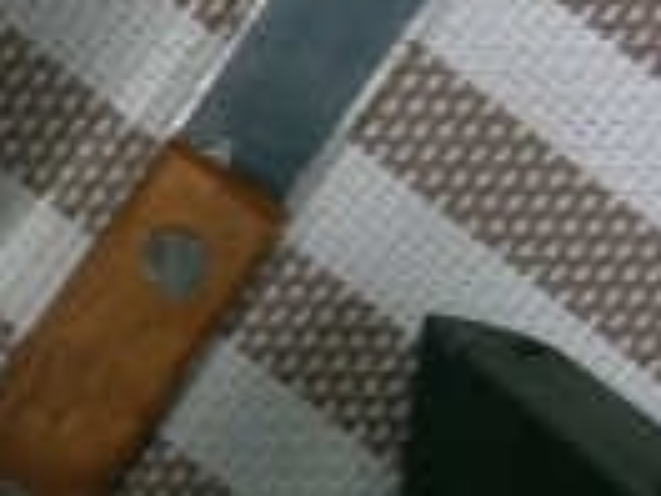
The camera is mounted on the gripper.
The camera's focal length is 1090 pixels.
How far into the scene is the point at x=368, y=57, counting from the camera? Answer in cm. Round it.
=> 12 cm.
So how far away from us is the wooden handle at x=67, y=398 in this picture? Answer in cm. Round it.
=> 11 cm.
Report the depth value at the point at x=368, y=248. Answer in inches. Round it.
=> 5 in.
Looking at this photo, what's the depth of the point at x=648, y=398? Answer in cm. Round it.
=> 13 cm.
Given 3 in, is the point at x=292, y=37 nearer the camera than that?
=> No.
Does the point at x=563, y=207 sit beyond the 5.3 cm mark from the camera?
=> Yes.
